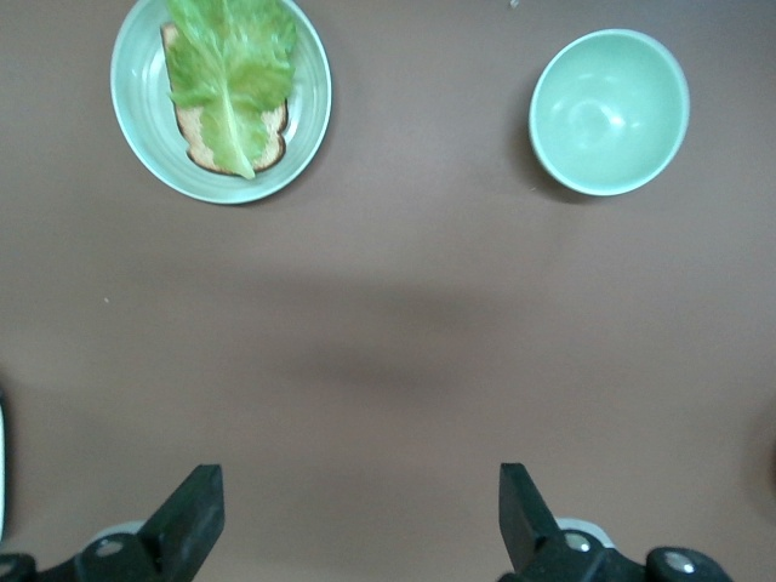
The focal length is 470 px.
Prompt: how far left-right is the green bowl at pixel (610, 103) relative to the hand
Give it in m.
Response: 0.210 m right

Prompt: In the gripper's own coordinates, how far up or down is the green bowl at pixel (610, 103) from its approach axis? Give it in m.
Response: 0.215 m up

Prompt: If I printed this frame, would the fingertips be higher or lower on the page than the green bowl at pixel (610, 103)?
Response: lower

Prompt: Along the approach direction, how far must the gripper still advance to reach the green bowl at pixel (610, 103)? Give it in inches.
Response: 11.1 in

